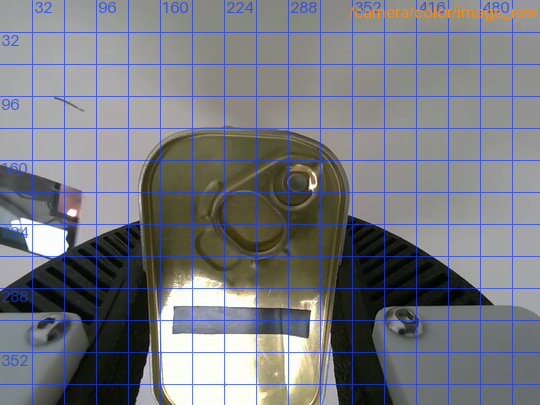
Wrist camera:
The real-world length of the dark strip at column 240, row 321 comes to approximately 4 centimetres.
